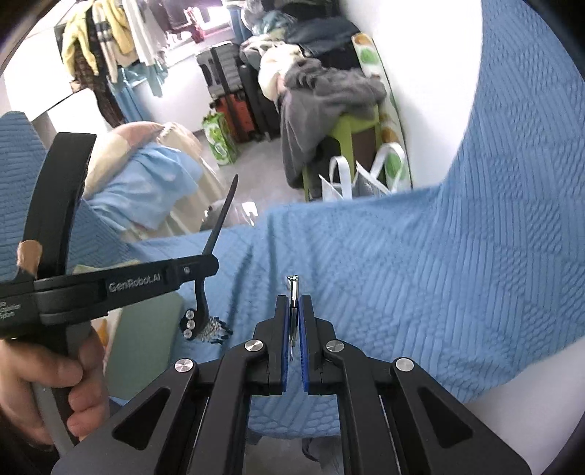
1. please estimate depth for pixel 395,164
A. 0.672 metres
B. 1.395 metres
A
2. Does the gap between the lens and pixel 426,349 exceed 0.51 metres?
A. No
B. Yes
A
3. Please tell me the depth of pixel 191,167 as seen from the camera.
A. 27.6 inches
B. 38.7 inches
A
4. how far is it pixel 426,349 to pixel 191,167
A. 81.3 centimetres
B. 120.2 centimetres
A
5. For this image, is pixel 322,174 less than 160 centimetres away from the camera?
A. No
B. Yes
B
